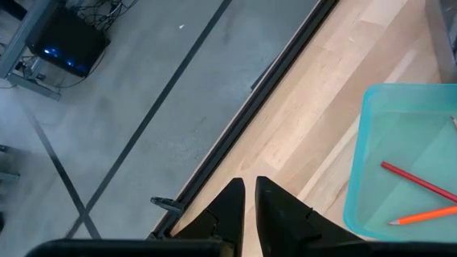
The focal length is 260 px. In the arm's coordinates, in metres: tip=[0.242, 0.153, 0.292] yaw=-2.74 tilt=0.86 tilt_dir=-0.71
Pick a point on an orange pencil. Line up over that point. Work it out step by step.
Orange pencil: pixel (453, 210)
Where the gripper would land: (332, 236)
Offset right in the image ≈ 0.140 m
Offset up in the image ≈ 0.024 m
Image right, in the arm's axes = (cos(yaw), sin(yaw)) = (cos(-2.74), sin(-2.74)) = (-0.920, -0.391)
Image up, in the arm's axes = (-sin(yaw), cos(yaw)) = (0.391, -0.920)
Move = offset right × image right + offset up × image up = 0.140 × (-0.920, -0.391) + 0.024 × (0.391, -0.920) = (-0.119, -0.077) m
Goal = tip + move = (0.242, 0.153) + (-0.119, -0.077) = (0.123, 0.076) m
Distance to move = √((-0.119)² + (-0.077)²) = 0.142 m
Already lined up (within 0.02 m)? 0.142 ≥ 0.02, so no
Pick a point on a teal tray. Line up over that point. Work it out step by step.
Teal tray: pixel (410, 136)
Where the gripper would land: (332, 236)
Offset right in the image ≈ 0.120 m
Offset up in the image ≈ 0.124 m
Image right, in the arm's axes = (cos(yaw), sin(yaw)) = (cos(-2.74), sin(-2.74)) = (-0.920, -0.391)
Image up, in the arm's axes = (-sin(yaw), cos(yaw)) = (0.391, -0.920)
Move = offset right × image right + offset up × image up = 0.120 × (-0.920, -0.391) + 0.124 × (0.391, -0.920) = (-0.062, -0.161) m
Goal = tip + move = (0.242, 0.153) + (-0.062, -0.161) = (0.180, -0.008) m
Distance to move = √((-0.062)² + (-0.161)²) = 0.173 m
Already lined up (within 0.02 m)? 0.173 ≥ 0.02, so no
